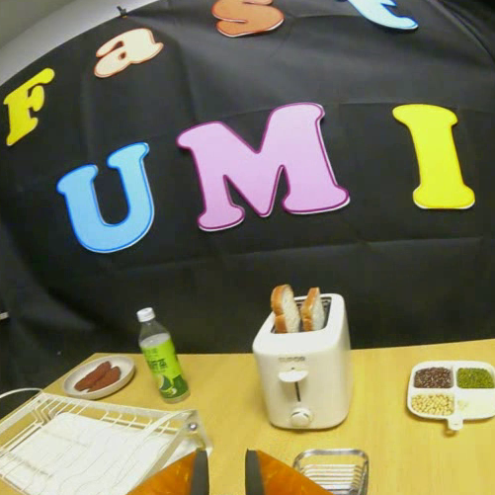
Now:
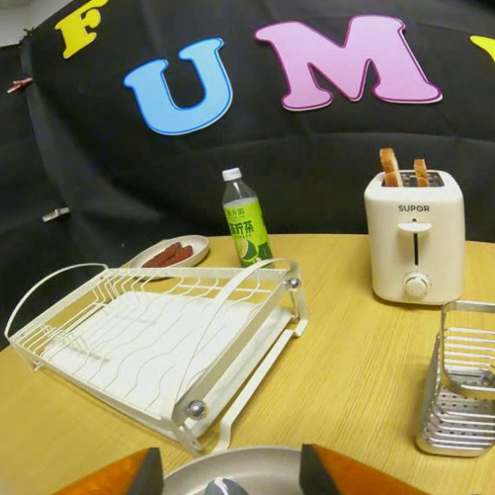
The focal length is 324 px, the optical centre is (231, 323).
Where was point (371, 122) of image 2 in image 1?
[279, 237]
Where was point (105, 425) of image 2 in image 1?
out of view
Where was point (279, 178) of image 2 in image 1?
[194, 299]
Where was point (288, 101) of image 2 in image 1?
[203, 221]
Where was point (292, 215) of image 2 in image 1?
[208, 336]
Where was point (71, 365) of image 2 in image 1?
[21, 480]
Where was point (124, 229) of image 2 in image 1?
[60, 337]
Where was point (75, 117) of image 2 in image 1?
[15, 219]
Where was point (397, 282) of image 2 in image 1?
[285, 415]
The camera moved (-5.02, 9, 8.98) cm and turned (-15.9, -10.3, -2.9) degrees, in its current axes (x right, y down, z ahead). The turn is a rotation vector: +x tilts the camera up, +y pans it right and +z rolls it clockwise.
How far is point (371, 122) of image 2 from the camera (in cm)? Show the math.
In image 1: (279, 237)
Lens distortion: too large to triangulate
Depth by eye ≈ 49.1 cm
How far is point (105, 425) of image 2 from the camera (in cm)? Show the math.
In image 1: out of view, so can't triangulate
Depth by eye ≈ 33.6 cm
